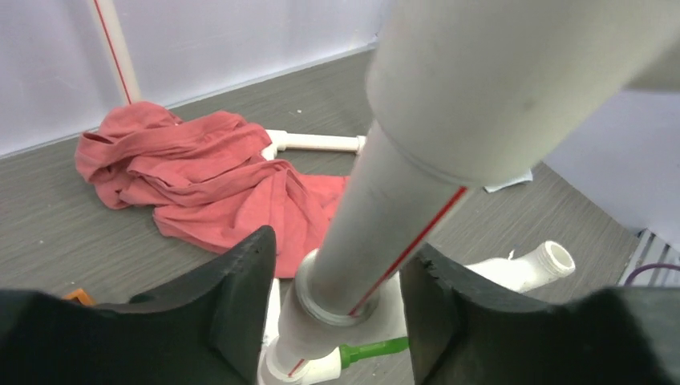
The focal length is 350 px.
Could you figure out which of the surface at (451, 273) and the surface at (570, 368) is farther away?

surface at (451, 273)

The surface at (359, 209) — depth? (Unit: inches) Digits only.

3.5

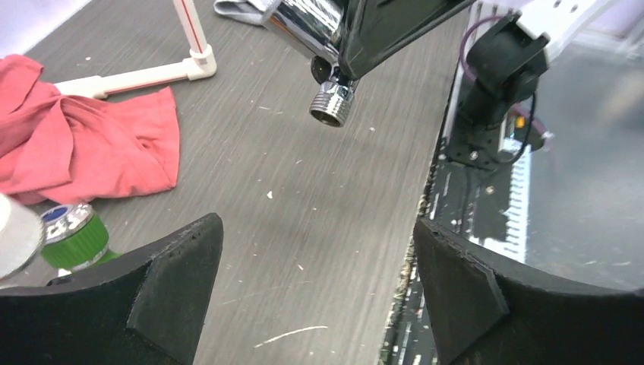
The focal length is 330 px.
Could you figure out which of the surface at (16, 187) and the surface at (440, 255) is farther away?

surface at (16, 187)

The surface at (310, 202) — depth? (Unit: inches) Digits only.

17.2

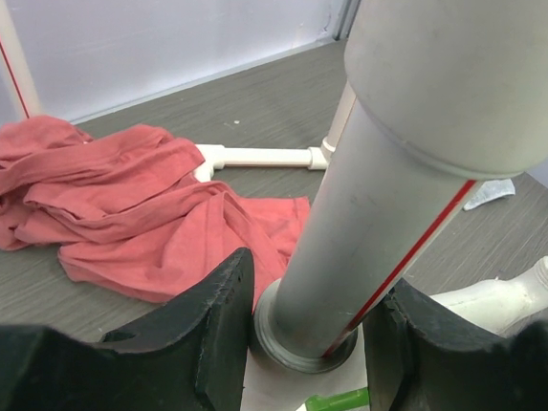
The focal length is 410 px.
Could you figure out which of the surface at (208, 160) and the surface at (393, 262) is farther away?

surface at (208, 160)

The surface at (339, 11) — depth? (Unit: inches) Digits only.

34.3

